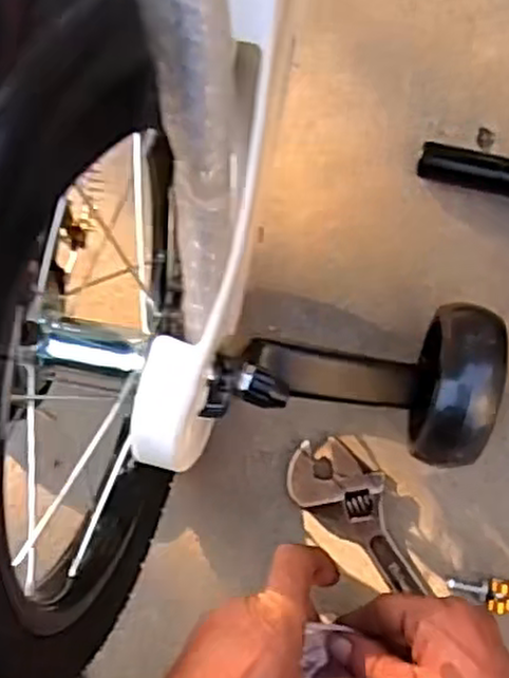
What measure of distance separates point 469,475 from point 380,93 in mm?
276

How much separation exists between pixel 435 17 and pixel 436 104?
5.7 centimetres

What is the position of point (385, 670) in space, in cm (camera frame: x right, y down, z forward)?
(7.0, 17.7, 38.4)

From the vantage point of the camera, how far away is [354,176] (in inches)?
21.40

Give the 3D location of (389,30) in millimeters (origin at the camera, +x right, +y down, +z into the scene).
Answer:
(94, -212, 542)

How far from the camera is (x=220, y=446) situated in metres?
0.536

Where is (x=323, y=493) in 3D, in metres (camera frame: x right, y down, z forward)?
(0.049, 0.109, 0.521)

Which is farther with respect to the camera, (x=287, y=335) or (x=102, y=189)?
(x=287, y=335)

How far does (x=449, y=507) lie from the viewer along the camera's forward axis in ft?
1.727

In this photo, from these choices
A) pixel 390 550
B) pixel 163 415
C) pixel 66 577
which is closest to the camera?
pixel 163 415

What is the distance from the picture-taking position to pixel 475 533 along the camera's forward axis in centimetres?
52.5

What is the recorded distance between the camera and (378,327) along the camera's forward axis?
53.4cm

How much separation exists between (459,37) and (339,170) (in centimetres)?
12.2

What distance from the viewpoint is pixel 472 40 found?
21.13 inches

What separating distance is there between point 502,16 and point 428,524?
14.08 inches

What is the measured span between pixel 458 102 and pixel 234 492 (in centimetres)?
31.7

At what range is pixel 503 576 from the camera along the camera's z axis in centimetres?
52.2

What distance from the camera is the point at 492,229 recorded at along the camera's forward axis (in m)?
0.530

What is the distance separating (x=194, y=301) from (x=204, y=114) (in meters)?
0.078

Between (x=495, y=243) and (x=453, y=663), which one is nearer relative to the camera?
(x=453, y=663)

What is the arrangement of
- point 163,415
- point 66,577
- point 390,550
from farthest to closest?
point 390,550 → point 66,577 → point 163,415

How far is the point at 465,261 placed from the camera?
0.529 m

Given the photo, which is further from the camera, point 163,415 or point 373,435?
point 373,435
